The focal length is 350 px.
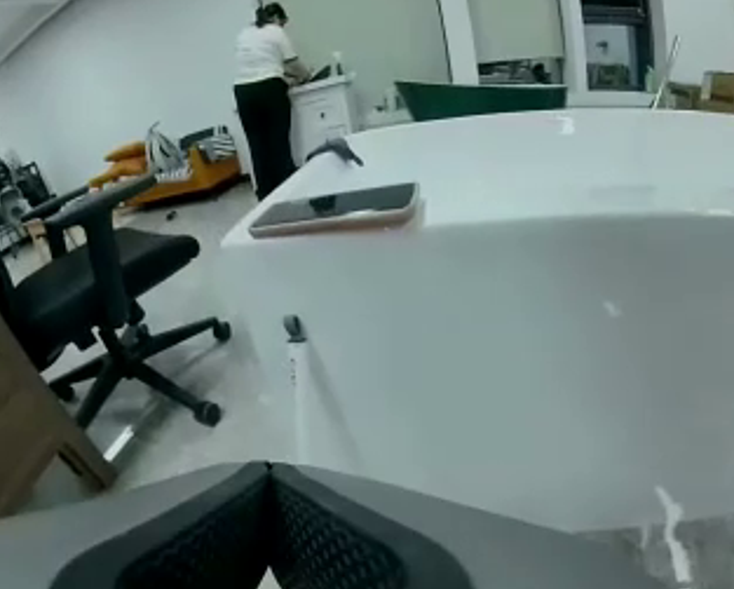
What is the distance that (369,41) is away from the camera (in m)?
2.654

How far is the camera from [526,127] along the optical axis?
757 mm

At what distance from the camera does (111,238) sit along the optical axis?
55.5 cm

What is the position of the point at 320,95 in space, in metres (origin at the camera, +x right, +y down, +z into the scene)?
(-0.291, -1.481, 2.401)

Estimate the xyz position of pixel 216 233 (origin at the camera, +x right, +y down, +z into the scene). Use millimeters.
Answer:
(-949, -396, 2095)

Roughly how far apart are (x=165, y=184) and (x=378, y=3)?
8.065 ft

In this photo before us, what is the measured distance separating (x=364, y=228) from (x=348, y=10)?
126.05 inches

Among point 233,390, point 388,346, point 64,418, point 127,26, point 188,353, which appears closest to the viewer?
point 388,346

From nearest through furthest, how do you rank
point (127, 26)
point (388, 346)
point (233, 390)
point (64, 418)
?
point (388, 346), point (64, 418), point (233, 390), point (127, 26)

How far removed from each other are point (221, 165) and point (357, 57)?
1555mm

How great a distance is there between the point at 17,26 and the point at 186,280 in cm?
449.6

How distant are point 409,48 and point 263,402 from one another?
119.30 inches

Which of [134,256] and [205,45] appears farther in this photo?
[205,45]

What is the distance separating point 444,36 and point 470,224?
313.2cm

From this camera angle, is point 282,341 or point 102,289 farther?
point 102,289

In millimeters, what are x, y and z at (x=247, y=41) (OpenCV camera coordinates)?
(-725, -1740, 1983)

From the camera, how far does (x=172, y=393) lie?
0.801m

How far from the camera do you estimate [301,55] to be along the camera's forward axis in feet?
8.978

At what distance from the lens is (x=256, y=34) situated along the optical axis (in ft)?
6.459

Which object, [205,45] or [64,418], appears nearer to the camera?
[64,418]

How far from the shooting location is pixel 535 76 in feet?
8.734

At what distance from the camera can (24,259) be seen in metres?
2.597

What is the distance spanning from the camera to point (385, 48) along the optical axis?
2.679m
